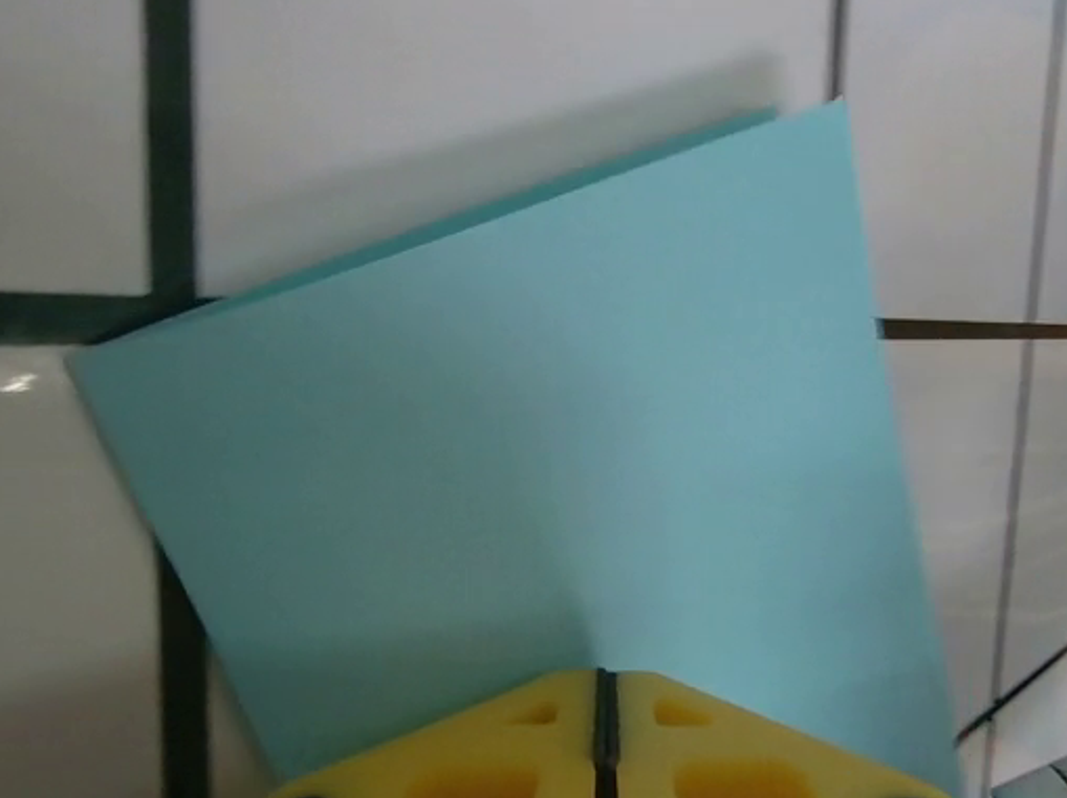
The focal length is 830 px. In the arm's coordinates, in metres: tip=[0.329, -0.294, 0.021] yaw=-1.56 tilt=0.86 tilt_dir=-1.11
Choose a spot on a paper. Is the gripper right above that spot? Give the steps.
Paper: pixel (560, 426)
Spot straight below the gripper: (540, 677)
Gap right in the image ≈ -0.001 m
Gap up in the image ≈ 0.032 m
Image right, in the arm's axes = (cos(yaw), sin(yaw)) = (cos(-1.56), sin(-1.56)) = (0.011, -1.000)
Image up, in the arm's axes = (-sin(yaw), cos(yaw)) = (1.000, 0.011)
Move = gap right * image right + gap up * image up = -0.001 * (0.011, -1.000) + 0.032 * (1.000, 0.011) = (0.032, 0.001) m
New position = tip + move = (0.329, -0.294) + (0.032, 0.001) = (0.361, -0.293) m
Length of the move = sqrt(0.032^2 + 0.001^2) = 0.032 m
Lined up (within 0.02 m)? 0.032 >= 0.02, so no
